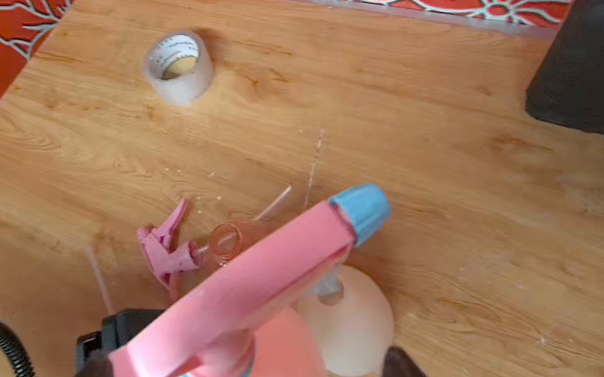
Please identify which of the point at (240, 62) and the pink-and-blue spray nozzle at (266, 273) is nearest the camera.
pink-and-blue spray nozzle at (266, 273)
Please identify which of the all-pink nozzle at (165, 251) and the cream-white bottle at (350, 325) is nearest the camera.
cream-white bottle
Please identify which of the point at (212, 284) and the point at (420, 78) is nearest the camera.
point at (212, 284)
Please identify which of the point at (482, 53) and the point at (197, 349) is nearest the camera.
point at (197, 349)
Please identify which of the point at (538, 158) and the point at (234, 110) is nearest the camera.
point at (538, 158)
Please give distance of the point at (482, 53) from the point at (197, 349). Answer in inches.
21.4
